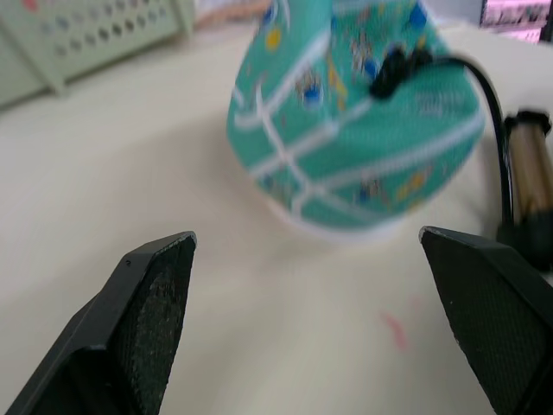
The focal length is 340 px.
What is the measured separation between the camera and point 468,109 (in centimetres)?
18.4

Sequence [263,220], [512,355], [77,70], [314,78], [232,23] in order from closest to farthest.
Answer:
[512,355]
[314,78]
[263,220]
[77,70]
[232,23]

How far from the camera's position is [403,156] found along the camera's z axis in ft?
0.513

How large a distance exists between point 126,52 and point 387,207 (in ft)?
1.182

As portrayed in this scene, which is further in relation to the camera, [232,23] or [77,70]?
[232,23]

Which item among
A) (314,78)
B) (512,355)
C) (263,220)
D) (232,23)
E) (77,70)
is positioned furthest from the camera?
(232,23)

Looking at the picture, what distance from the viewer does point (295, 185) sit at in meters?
0.172

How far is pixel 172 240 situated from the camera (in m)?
0.088

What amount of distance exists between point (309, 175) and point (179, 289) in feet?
0.305

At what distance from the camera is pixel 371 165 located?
15.3cm

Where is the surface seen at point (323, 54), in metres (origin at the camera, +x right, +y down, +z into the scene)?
(0.019, -0.066, 0.144)

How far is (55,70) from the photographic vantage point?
0.334 metres

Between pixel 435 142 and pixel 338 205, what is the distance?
0.181 feet

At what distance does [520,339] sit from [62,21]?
415 millimetres

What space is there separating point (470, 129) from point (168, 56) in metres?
0.367

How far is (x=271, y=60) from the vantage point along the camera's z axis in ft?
0.504

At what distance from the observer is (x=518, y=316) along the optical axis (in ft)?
0.203

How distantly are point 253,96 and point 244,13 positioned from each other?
439 millimetres

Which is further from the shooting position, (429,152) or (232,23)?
(232,23)

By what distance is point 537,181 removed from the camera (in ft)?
0.825

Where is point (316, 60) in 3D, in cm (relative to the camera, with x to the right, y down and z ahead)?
(1.6, -6.1, 14.1)

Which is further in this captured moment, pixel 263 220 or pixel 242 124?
pixel 263 220

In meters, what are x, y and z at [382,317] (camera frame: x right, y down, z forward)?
(0.056, 0.059, 0.184)
